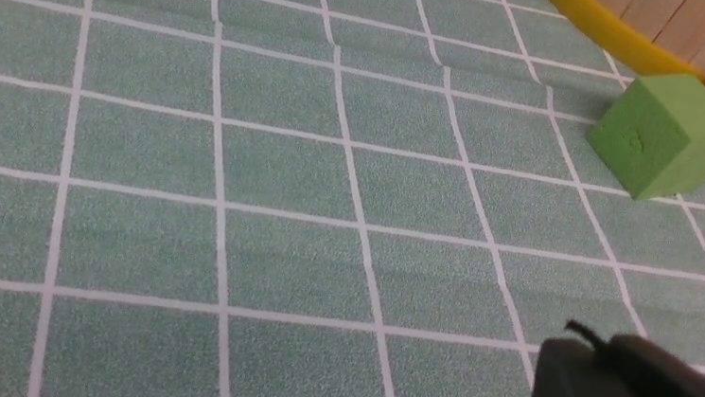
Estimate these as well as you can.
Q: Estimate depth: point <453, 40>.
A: 15.0 inches.
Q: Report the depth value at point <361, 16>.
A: 14.4 inches.
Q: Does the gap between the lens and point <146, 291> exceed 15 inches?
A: No.
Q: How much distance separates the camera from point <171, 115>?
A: 11.1 inches.
